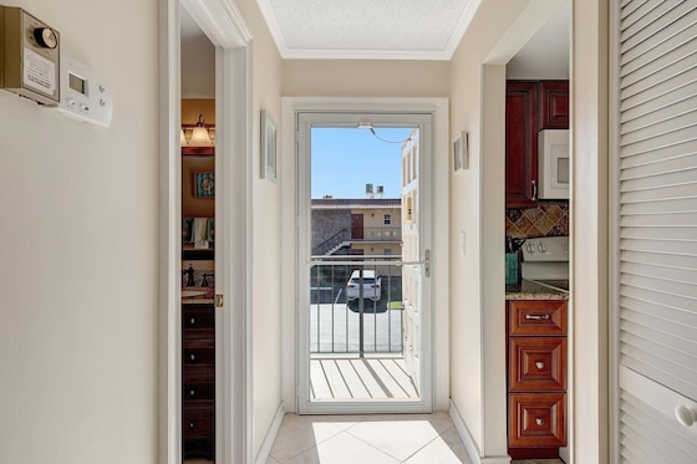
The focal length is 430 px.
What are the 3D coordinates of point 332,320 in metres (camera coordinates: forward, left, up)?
(3.11, 0.11, -0.64)

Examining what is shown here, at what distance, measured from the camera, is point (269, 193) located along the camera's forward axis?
2560 mm

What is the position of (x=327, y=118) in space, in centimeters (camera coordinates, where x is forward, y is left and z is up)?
(301, 14, 78)

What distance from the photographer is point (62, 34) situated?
2.53ft

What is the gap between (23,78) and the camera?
630 millimetres

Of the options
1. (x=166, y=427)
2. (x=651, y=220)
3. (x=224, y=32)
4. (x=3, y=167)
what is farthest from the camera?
(x=224, y=32)

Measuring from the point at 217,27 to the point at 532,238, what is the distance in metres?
2.40

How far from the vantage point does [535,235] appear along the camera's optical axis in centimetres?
304

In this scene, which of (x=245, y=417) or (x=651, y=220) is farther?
(x=245, y=417)

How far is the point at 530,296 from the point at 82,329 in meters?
2.10

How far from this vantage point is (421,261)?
3.00 metres

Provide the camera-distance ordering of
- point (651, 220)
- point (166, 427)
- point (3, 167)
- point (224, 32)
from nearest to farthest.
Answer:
point (3, 167) → point (651, 220) → point (166, 427) → point (224, 32)

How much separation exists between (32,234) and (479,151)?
6.34ft

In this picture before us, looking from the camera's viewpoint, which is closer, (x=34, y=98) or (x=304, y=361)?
(x=34, y=98)

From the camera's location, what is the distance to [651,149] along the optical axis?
948 mm

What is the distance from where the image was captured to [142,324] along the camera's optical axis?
1.04 m

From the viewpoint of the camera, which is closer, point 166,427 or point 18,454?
point 18,454

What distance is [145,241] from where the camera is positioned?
1.05 meters

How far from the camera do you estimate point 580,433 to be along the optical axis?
1.25 meters

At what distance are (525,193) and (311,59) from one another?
66.5 inches

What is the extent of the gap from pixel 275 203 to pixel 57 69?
2.06 metres

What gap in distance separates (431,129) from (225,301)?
1.81 metres

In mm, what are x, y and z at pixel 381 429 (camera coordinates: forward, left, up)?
(2736, -213, -1260)
